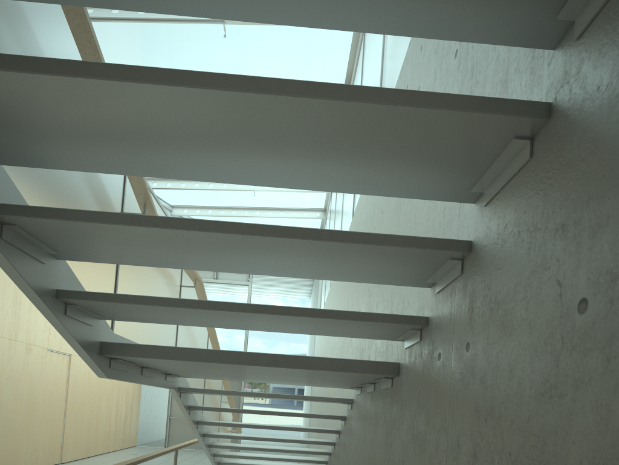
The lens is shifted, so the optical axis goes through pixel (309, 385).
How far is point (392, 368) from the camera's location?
262cm

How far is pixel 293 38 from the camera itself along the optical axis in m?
6.68

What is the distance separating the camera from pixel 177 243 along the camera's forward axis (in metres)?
1.74

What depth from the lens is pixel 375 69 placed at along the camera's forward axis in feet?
15.9

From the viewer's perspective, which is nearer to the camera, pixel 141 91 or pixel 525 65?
pixel 141 91

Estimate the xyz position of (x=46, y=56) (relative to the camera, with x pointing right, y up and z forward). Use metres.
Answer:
(-0.98, 1.22, 1.91)

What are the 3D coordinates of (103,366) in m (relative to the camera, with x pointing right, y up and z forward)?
(-1.06, 0.10, 2.64)

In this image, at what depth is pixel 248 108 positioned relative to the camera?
1199 mm

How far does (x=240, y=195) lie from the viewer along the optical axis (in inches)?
474

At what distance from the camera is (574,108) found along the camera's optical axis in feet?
3.46

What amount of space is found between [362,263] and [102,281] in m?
1.46

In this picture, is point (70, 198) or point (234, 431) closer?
point (70, 198)

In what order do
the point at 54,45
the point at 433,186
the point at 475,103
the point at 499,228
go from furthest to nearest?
the point at 54,45, the point at 433,186, the point at 499,228, the point at 475,103

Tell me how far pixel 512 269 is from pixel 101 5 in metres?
1.12

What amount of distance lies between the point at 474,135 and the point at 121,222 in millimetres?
1052

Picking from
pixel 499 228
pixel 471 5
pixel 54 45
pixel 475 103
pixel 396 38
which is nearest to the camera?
pixel 471 5

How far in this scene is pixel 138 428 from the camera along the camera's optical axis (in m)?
14.2

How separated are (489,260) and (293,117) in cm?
67

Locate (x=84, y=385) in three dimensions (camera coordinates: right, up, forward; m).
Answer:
(-4.51, 0.01, 10.30)

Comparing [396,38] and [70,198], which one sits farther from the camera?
[396,38]

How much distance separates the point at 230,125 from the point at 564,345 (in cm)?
94

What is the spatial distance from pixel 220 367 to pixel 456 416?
5.17 ft

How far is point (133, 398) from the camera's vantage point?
13.5 meters
